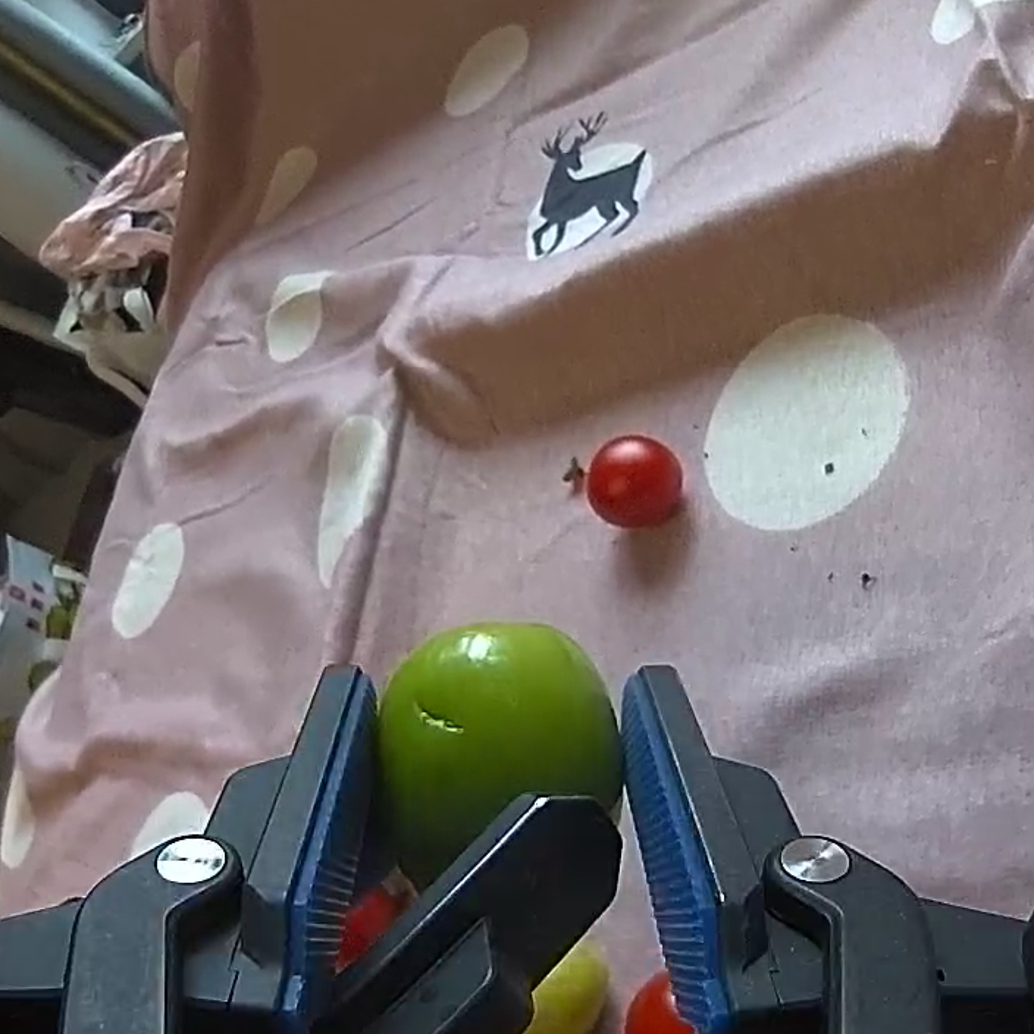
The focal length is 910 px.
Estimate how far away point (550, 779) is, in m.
0.105
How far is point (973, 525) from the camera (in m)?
0.202
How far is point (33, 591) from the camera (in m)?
1.001
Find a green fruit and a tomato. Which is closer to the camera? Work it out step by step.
Green fruit: at (573, 992), depth: about 18.8 cm
Tomato: at (630, 481), depth: about 26.4 cm
Compare the depths: 18.8 < 26.4
Closer: green fruit
